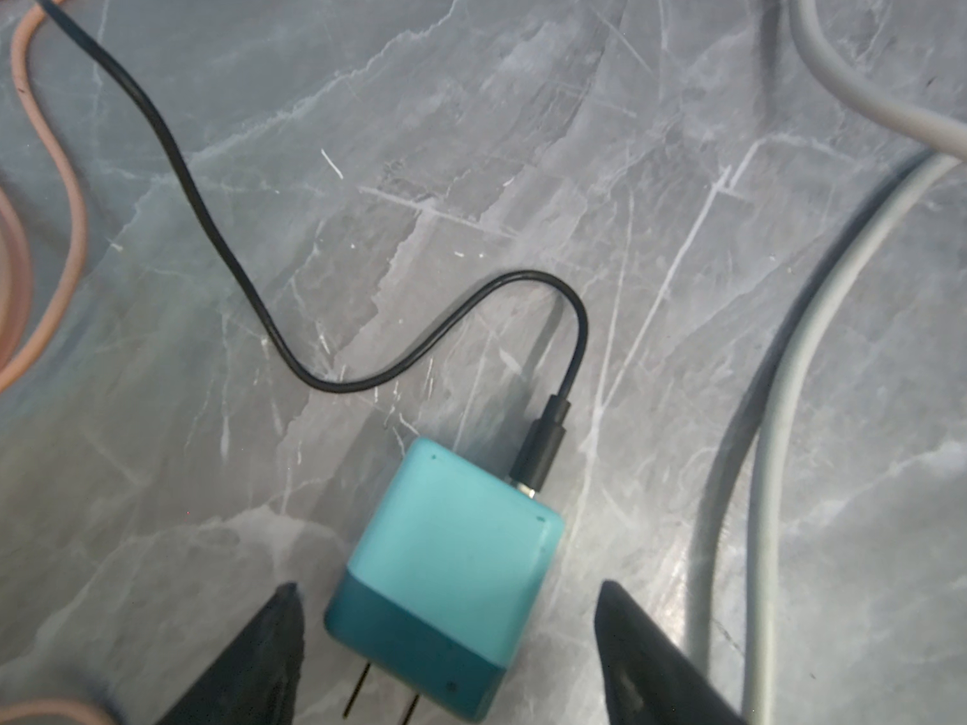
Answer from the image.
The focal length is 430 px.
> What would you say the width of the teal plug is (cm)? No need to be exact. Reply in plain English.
Edge to edge, the teal plug spans 4 centimeters.
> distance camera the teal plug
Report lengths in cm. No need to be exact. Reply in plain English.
The teal plug sits 10 centimeters from the camera.
